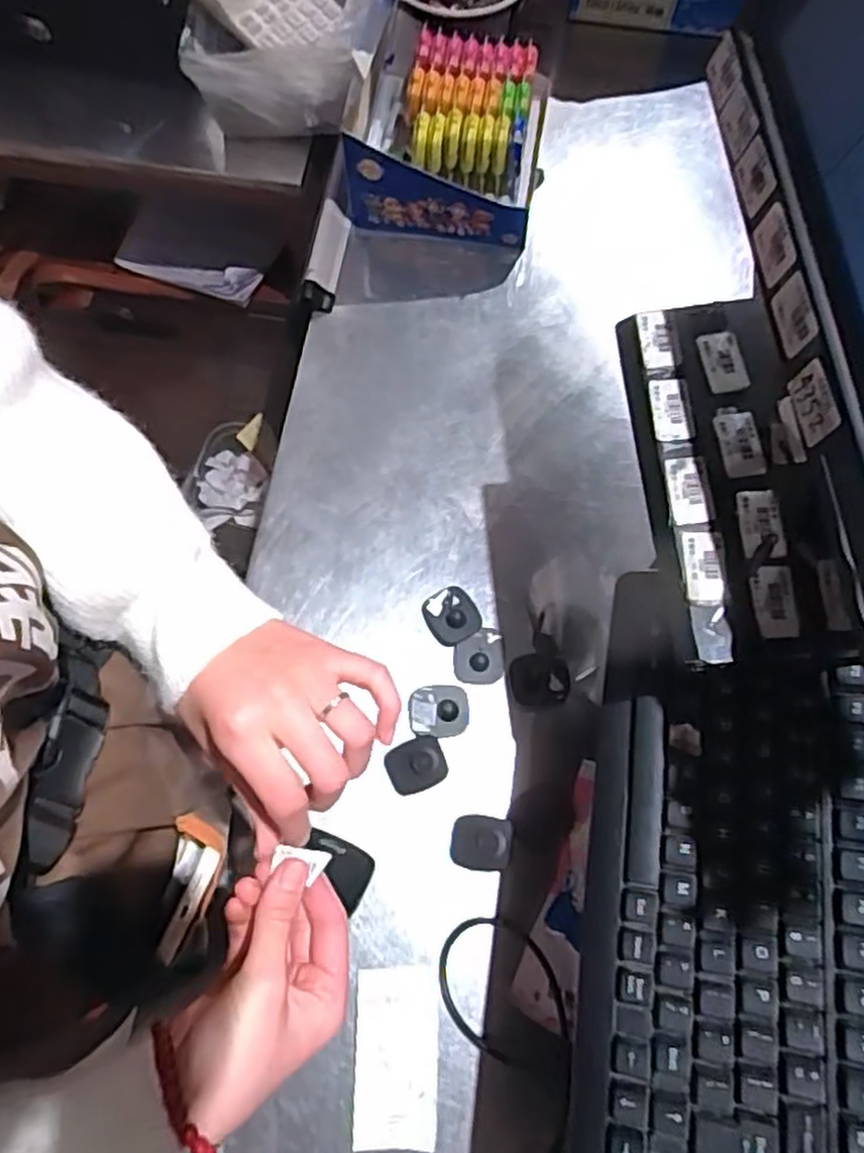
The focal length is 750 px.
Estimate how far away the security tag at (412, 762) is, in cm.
56.8
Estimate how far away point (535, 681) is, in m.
0.591
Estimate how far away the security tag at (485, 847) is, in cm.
55.1
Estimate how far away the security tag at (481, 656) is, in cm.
60.0
